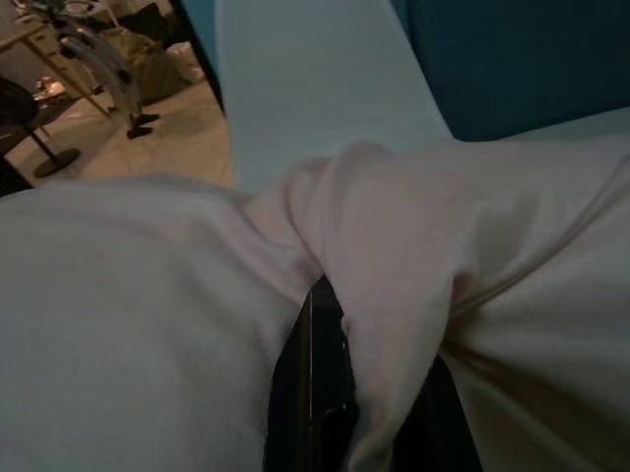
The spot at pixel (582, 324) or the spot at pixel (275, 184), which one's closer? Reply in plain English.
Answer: The spot at pixel (582, 324) sits closer.
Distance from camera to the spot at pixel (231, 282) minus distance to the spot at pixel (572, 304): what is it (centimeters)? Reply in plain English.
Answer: Around 3.5 centimetres deeper.
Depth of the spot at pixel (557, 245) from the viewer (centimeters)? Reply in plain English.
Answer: About 7.7 centimetres.
